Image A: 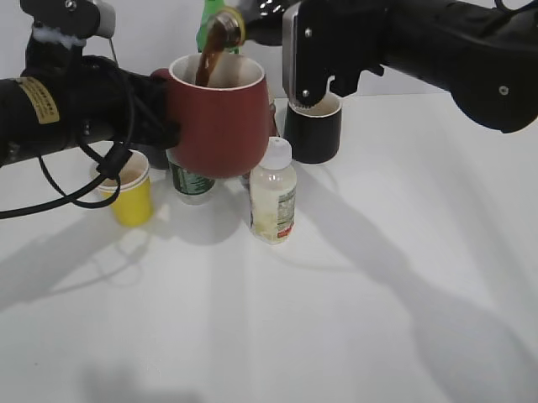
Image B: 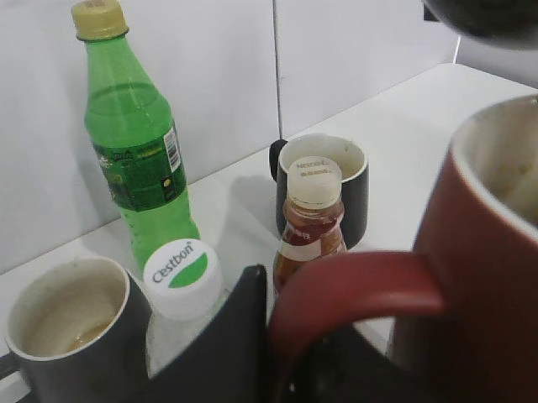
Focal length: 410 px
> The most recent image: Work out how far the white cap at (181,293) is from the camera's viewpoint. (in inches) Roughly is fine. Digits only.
7
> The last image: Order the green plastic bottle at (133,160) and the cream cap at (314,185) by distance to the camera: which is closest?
cream cap
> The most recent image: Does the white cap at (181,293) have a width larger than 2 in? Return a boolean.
False
